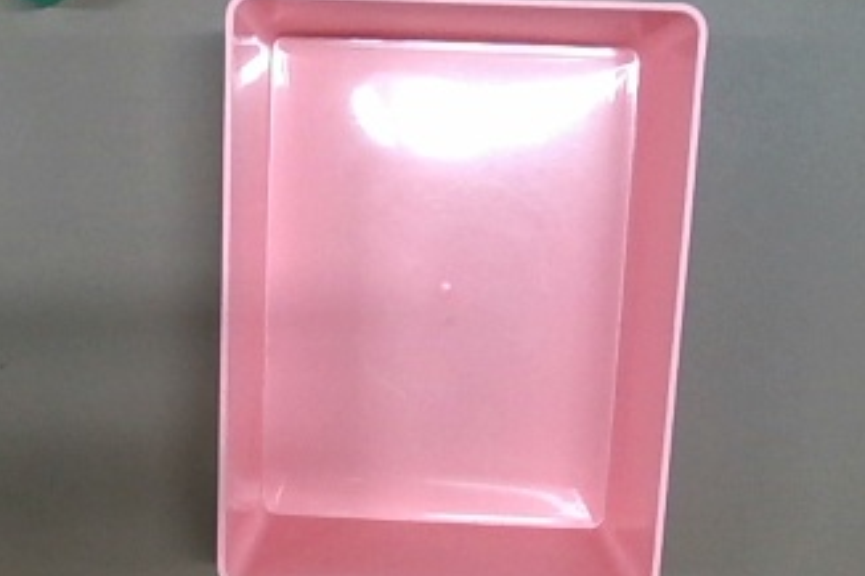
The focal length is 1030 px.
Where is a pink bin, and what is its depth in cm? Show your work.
Pixel: (669, 301)
Edges: (222, 292), (683, 309)
Size in pixels = sqrt((683 - 222)**2 + (309 - 292)**2) = 461 px
True size ~ 24.7 cm
Depth = focal length * true size / size in pixels = 1030 * 24.7 / 461 = 55.2 cm
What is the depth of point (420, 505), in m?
0.66
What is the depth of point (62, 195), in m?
0.63
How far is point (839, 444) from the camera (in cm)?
63.7
